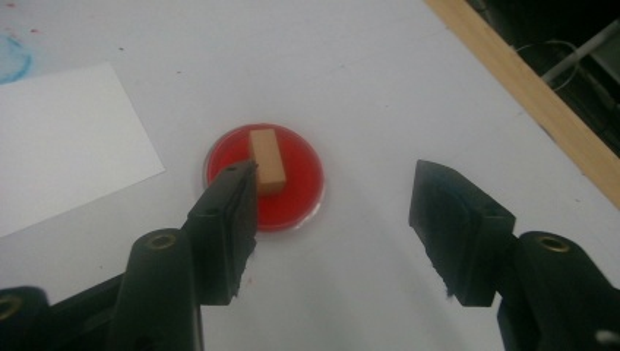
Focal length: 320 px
Prompt: how about the spot at pixel (201, 163), is it farther than 100 millimeters from the camera
1. Yes 2. No
Response: 1

Prompt: distance from camera to the red dish at (296, 187)?
1. 208 millimeters 2. 60 millimeters 3. 138 millimeters 4. 91 millimeters
Response: 1

Prompt: Please report the distance between the lens and the spot at pixel (445, 53).
1. 98 millimeters 2. 179 millimeters 3. 54 millimeters 4. 327 millimeters
Response: 4

Prompt: Could you figure out which of the spot at pixel (560, 259) and the spot at pixel (582, 44) is farther away?
1. the spot at pixel (582, 44) 2. the spot at pixel (560, 259)
Response: 1

